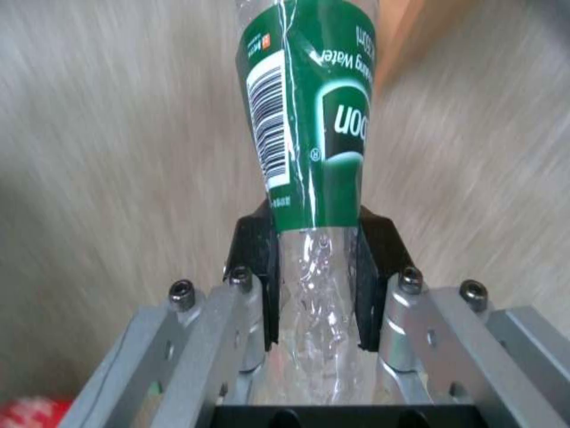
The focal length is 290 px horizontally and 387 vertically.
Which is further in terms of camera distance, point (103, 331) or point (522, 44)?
point (522, 44)

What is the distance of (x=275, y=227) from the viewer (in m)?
0.117

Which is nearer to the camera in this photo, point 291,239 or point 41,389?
point 291,239

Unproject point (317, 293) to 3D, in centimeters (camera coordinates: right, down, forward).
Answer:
(1.3, 2.3, 11.2)

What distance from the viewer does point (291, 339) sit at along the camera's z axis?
11.5 centimetres

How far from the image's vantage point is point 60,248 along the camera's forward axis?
287 millimetres

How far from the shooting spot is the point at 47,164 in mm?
305

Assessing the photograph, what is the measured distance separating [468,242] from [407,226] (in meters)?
0.078

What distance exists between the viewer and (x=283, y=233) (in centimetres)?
11.4

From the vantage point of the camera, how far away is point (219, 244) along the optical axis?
308mm

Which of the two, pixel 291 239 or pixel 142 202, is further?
pixel 142 202

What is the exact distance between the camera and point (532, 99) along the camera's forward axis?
404 millimetres

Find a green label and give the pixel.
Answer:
[309,113]

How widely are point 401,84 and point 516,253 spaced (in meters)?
0.211

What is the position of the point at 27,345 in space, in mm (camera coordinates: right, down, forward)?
(-240, 92, 269)

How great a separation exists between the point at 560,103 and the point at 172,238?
541 millimetres

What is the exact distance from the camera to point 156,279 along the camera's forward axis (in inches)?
11.61

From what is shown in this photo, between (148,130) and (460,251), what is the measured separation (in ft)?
1.227
